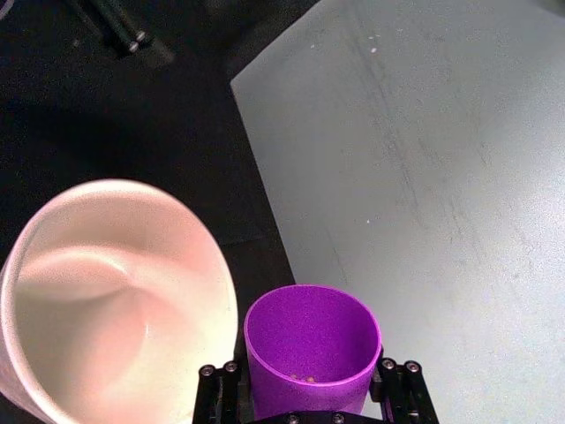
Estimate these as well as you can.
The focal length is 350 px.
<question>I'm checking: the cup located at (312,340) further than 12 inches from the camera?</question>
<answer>no</answer>
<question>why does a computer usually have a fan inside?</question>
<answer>it moves air over the hot parts so they don't overheat.</answer>
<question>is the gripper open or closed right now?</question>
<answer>closed around something</answer>
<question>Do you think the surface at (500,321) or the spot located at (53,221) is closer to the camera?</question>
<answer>The closer one is the spot located at (53,221).</answer>
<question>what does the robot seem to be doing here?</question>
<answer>probably pouring from one container into another</answer>
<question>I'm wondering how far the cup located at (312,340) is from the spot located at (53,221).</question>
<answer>5.5 inches</answer>
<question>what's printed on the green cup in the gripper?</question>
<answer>the cup is purple, not green, and no print is visible</answer>
